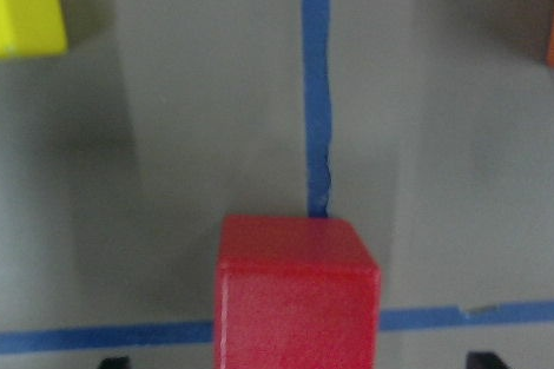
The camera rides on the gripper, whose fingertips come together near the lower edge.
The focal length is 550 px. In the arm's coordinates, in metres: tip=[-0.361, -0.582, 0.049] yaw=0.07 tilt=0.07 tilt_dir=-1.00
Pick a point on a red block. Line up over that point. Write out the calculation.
Red block: pixel (298, 311)
Where the gripper would land: (292, 358)
Offset right in the image ≈ 0.001 m
Offset up in the image ≈ 0.015 m
Image right, in the arm's axes = (cos(yaw), sin(yaw)) = (cos(0.07), sin(0.07)) = (0.998, 0.070)
Image up, in the arm's axes = (-sin(yaw), cos(yaw)) = (-0.070, 0.998)
Move = offset right × image right + offset up × image up = 0.001 × (0.998, 0.070) + 0.015 × (-0.070, 0.998) = (0.000, 0.015) m
Target = tip + move = (-0.361, -0.582) + (0.000, 0.015) = (-0.361, -0.567) m
Distance to move = √(0.000² + 0.015²) = 0.015 m
Lined up to begin with (within 0.02 m)? 0.015 < 0.02, so yes
